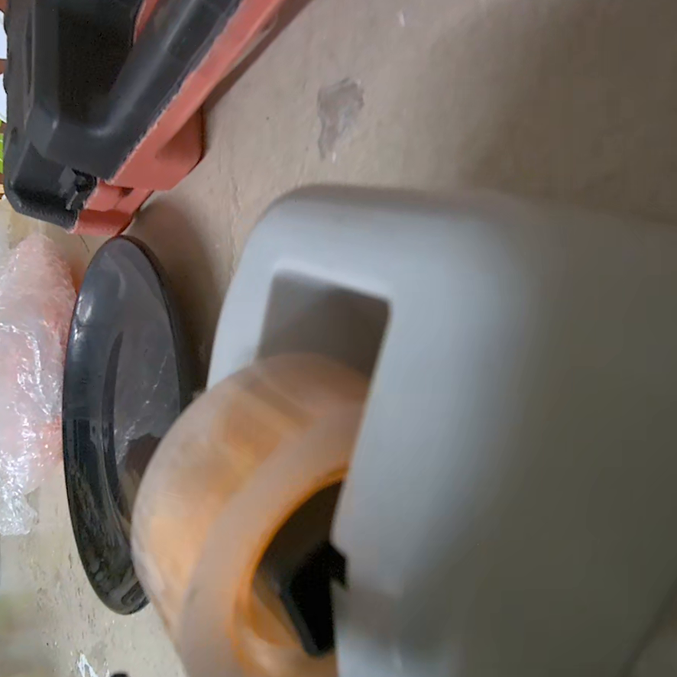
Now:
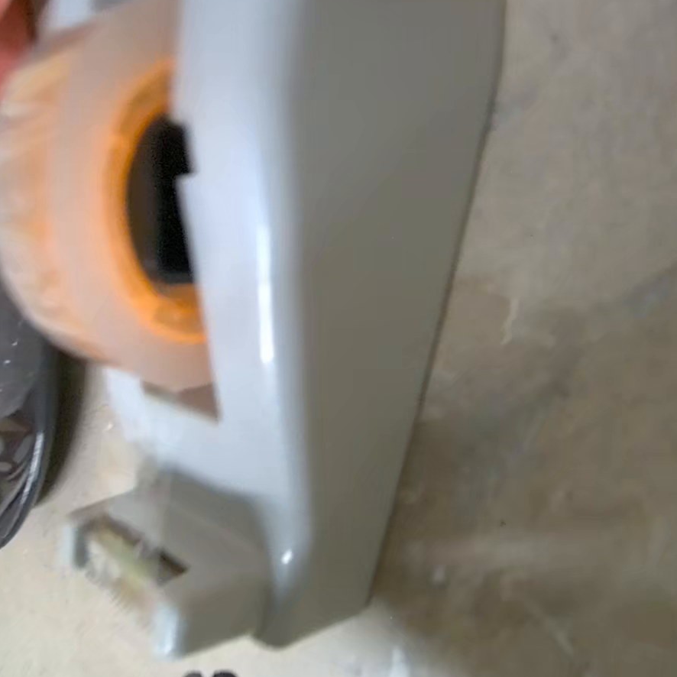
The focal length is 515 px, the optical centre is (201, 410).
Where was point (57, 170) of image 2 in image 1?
[209, 590]
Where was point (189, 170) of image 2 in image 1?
[341, 575]
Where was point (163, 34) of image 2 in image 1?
[332, 452]
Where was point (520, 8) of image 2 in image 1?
out of view
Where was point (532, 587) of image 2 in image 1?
out of view
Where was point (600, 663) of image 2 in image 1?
out of view
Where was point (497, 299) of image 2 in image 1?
out of view
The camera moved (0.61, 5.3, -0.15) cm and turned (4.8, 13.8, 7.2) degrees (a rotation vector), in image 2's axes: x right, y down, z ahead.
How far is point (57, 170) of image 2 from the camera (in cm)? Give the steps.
Same point in image 1: (209, 590)
Lens distortion: small, but non-square pixels can throw off triangulation
Depth by eye ≈ 6.1 cm
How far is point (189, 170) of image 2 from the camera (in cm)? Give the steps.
Same point in image 1: (341, 575)
Lens distortion: small, but non-square pixels can throw off triangulation
Depth by eye ≈ 6.8 cm
